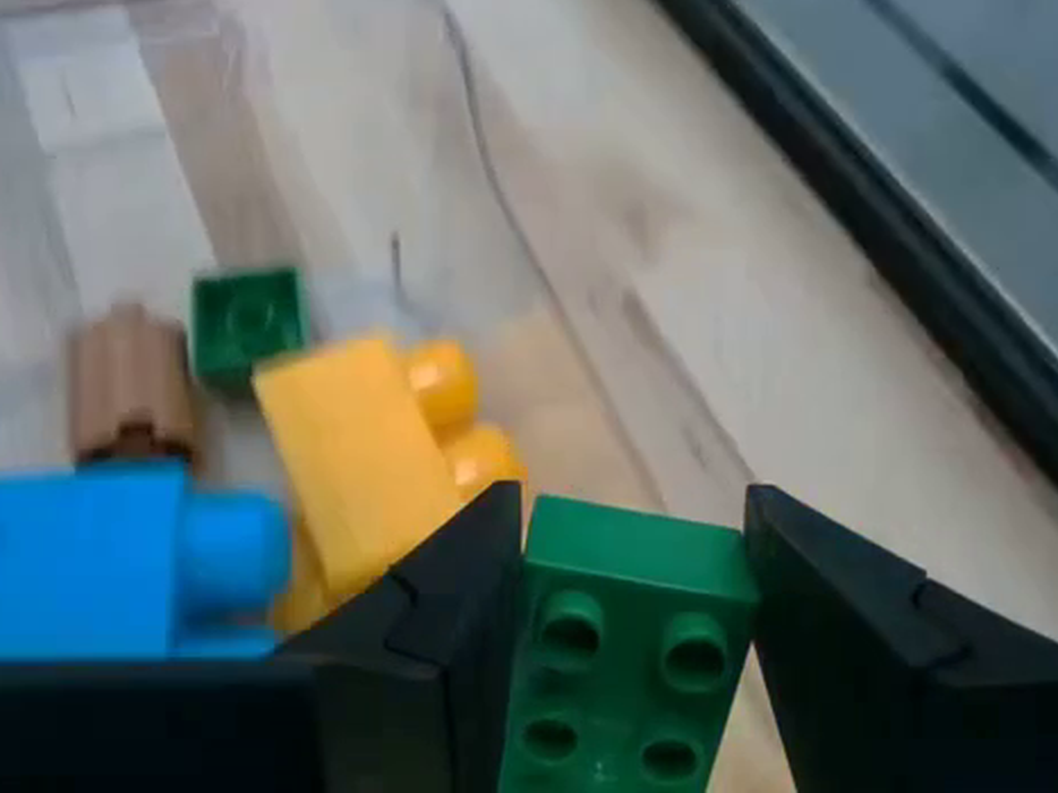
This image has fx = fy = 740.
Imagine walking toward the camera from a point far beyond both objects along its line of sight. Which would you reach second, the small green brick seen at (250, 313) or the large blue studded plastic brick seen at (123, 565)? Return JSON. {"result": "the large blue studded plastic brick"}
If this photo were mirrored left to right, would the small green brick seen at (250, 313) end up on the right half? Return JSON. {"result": "yes"}
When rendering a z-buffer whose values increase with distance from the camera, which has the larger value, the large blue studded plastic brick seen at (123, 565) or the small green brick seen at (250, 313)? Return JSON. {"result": "the small green brick"}
